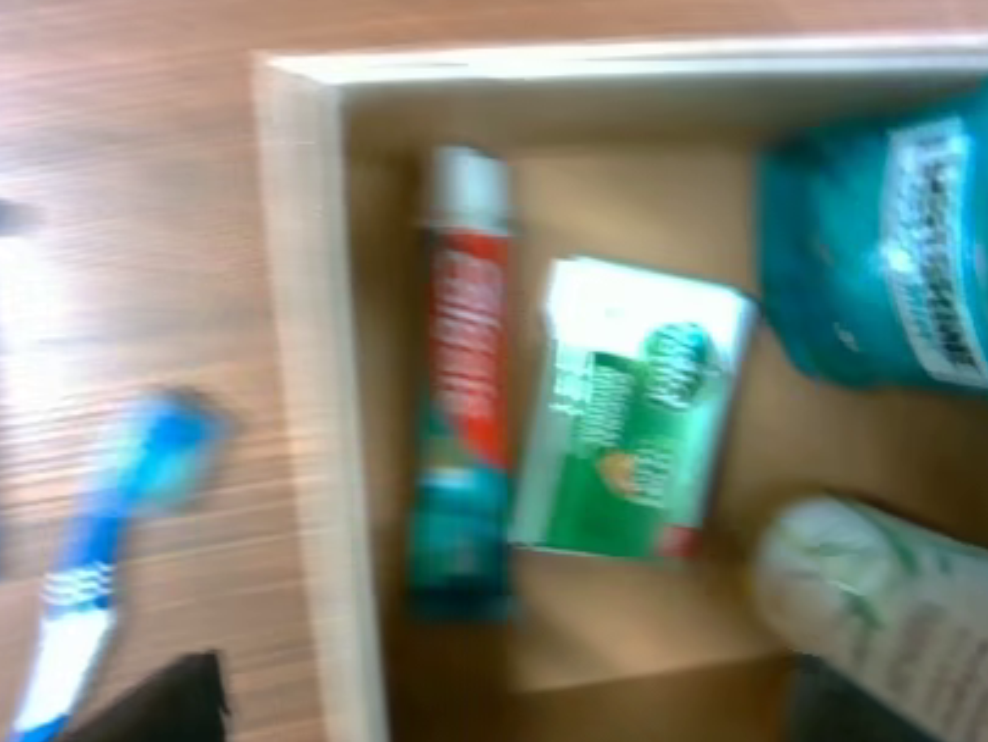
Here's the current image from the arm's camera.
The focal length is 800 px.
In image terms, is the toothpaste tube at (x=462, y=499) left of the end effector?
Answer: Yes.
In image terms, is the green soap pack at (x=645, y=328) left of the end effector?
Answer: No.
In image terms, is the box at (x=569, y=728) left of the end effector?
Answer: No.
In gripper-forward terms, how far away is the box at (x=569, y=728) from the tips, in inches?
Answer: Around 4.6 inches forward.
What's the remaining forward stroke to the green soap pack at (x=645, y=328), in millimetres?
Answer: 149 millimetres along the approach axis.
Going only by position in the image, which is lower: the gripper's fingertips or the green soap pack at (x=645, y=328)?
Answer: The gripper's fingertips are lower in the image.
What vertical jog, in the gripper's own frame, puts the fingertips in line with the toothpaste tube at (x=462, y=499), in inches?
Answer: Move the gripper 2.3 inches down.
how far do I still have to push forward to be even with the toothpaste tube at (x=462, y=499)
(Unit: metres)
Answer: It's 0.136 metres.
